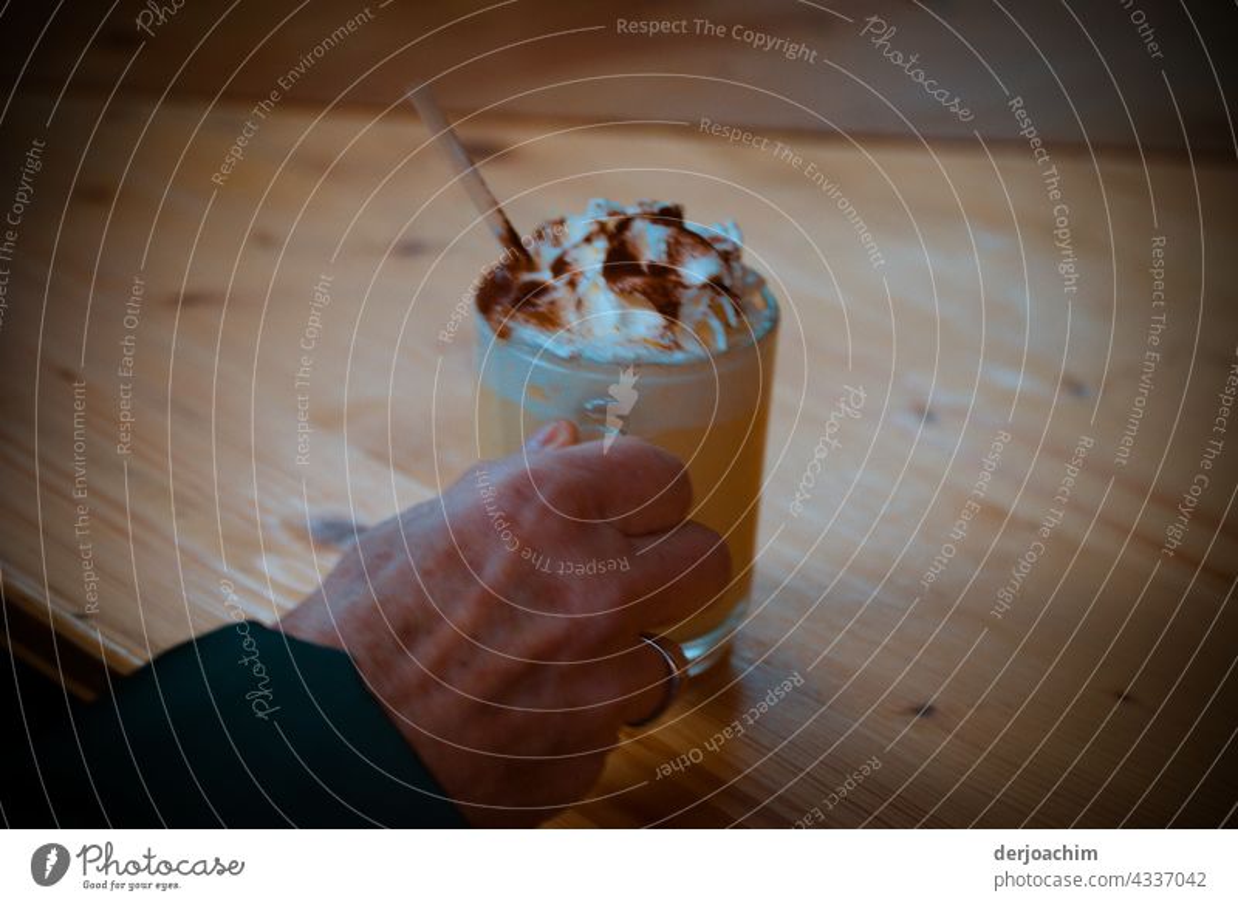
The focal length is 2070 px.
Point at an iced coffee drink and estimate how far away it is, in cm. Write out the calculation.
Location: (639, 362)
Edge pixels: (556, 223), (751, 585)
Apparent span = sqrt((751 - 556)^2 + (585 - 223)^2) = 411 px
Actual span: about 10.8 cm
Depth = focal length * actual span / apparent span = 2070 * 10.8 / 411 = 54.4 cm
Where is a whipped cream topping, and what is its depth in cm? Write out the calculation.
Location: (625, 285)
Edge pixels: (480, 288), (762, 285)
Apparent span = sqrt((762 - 480)^2 + (288 - 285)^2) = 282 px
Actual span: about 7.4 cm
Depth = focal length * actual span / apparent span = 2070 * 7.4 / 282 = 54.3 cm
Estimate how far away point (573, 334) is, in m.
0.54
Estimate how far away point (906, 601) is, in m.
0.61
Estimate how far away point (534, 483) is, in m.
0.56
